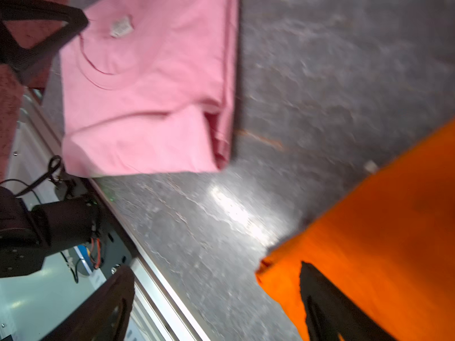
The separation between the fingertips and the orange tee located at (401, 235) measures 123 mm.
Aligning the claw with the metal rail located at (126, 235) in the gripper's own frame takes 117 mm to the left and 103 mm down.
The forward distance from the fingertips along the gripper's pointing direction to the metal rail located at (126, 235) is 128 mm.
